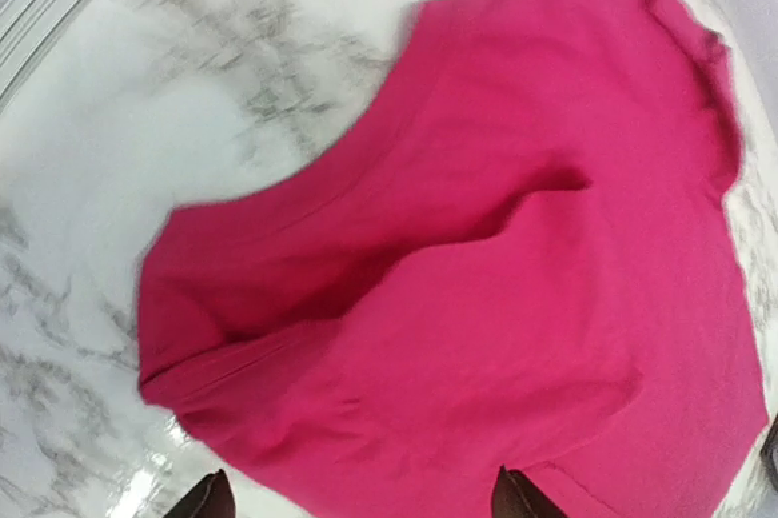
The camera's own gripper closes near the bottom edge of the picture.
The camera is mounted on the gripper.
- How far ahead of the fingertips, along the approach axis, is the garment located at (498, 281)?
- 12.6 centimeters
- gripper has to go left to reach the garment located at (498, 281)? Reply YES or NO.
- NO
